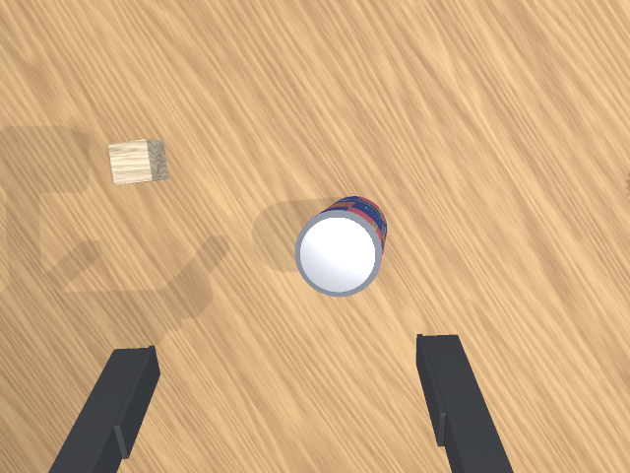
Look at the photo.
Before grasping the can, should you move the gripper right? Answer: Yep.
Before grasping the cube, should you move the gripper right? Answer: Nope.
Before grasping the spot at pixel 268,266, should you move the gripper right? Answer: Nope.
